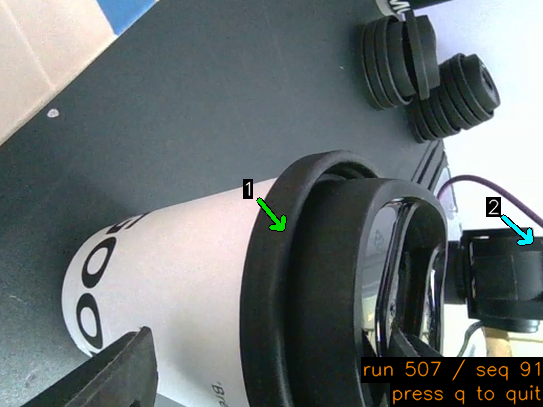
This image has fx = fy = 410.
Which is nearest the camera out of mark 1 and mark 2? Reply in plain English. Of the two, mark 1 and mark 2, the one nearest the camera is mark 1.
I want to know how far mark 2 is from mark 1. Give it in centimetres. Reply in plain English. The 3D distance between mark 2 and mark 1 comes to 31.9 cm.
